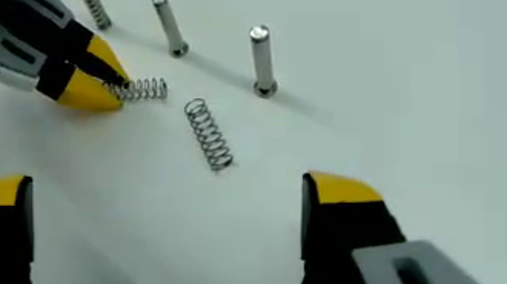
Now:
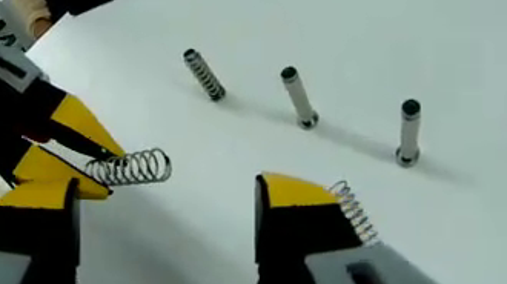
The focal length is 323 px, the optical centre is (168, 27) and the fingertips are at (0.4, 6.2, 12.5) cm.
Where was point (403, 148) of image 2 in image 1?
[259, 79]
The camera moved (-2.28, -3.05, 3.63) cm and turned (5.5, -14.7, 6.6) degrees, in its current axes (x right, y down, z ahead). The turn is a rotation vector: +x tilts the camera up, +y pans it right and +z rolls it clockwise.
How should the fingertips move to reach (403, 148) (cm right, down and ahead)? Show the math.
In image 1: (259, 79)
Lens distortion: too large to triangulate
Depth ≈ 14.5 cm
Right of the camera ≈ 14.0 cm
Down from the camera ≈ 7.2 cm
Offset = (right, down, depth) - fingertips = (14.0, 7.2, 14.5) - (0.4, 6.2, 12.5) = (13.6, 1.0, 2.0) cm
Is that point where the fingertips would close? no
